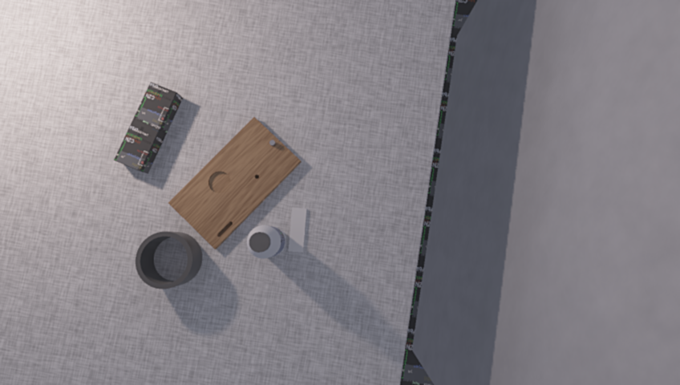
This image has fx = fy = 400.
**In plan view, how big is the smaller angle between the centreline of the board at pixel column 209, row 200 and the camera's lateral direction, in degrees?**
46

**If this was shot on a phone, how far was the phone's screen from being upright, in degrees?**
84

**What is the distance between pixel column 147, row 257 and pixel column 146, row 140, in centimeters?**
20

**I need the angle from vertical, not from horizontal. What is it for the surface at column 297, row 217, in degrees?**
90

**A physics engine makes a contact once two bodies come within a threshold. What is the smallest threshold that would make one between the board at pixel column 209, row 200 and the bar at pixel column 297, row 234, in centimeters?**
4

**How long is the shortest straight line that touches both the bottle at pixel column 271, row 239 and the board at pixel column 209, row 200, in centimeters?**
3

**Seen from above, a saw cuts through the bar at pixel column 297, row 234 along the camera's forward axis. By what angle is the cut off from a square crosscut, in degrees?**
86

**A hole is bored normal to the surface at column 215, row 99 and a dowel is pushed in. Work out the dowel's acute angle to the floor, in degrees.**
90

